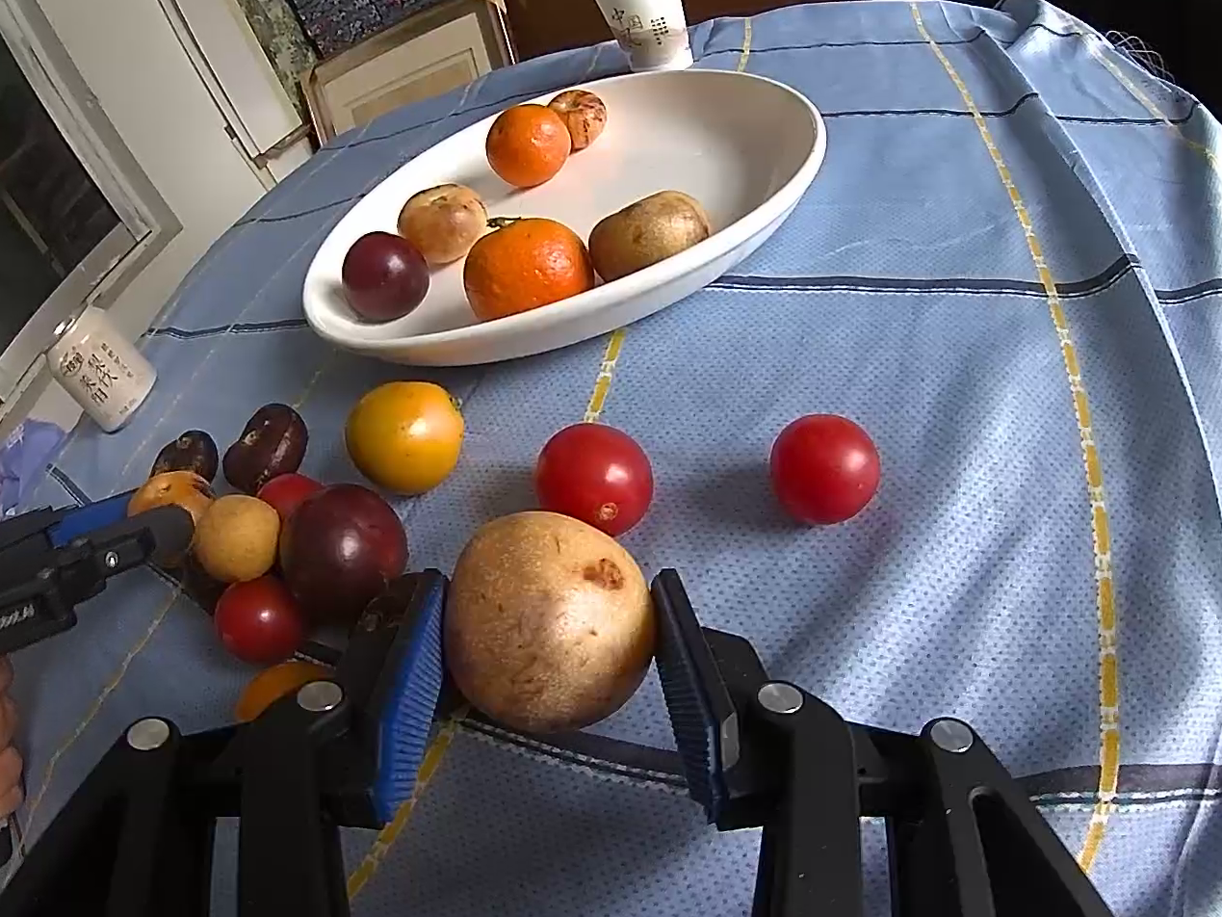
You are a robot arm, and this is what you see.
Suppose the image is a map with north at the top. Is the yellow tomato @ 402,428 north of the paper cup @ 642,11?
no

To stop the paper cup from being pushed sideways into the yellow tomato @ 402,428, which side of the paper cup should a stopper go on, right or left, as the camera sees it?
left

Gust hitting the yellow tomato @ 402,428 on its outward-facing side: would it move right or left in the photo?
right

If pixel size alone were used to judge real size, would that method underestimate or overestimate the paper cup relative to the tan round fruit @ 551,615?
underestimate

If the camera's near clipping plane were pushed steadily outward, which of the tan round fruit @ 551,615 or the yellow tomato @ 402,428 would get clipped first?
the tan round fruit

